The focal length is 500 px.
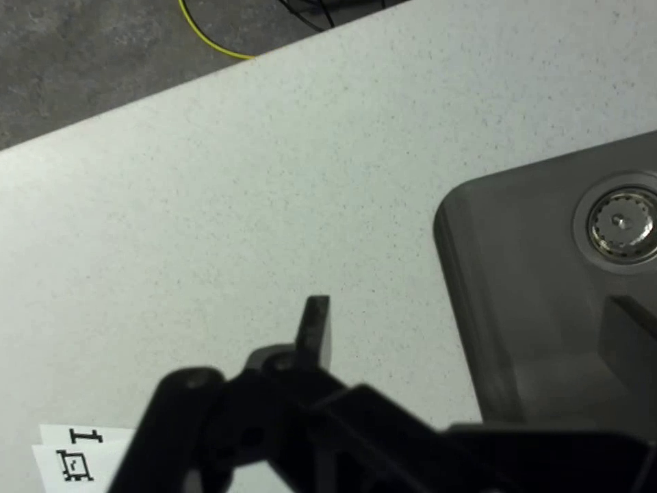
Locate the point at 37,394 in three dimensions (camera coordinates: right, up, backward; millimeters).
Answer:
(-326, -166, -592)

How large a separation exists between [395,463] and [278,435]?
1.79 inches

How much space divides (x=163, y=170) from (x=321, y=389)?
0.43 m

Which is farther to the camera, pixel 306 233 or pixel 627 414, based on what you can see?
pixel 627 414

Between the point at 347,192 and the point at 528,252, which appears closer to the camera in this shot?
the point at 347,192

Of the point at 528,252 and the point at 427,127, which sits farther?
the point at 528,252

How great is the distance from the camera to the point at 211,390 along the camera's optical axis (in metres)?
0.11

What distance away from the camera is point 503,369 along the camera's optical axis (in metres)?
0.57

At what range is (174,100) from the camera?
469 mm

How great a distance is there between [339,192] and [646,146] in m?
0.33

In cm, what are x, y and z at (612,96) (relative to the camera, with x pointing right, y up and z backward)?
(21.7, 11.5, -36.8)

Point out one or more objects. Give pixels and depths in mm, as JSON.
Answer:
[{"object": "sink", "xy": [542, 287], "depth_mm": 565}]

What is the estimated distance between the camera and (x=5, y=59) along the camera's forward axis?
163.8 cm

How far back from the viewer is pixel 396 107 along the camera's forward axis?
16.32 inches

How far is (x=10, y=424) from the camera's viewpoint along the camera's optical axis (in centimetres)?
61.3

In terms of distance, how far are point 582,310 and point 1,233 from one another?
643 mm

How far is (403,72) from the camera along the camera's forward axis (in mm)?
407

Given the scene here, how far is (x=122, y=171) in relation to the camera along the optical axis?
1.644ft
